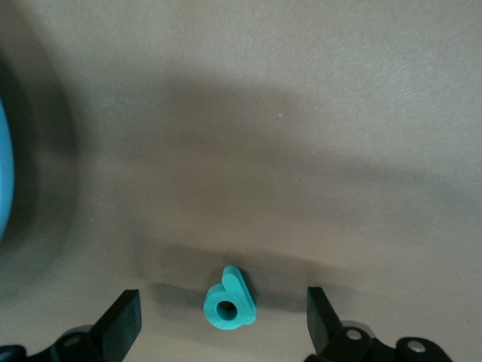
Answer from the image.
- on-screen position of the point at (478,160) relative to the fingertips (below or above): above
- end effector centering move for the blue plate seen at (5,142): left by 3.1 inches / up by 3.2 inches
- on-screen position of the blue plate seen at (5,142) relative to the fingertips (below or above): above
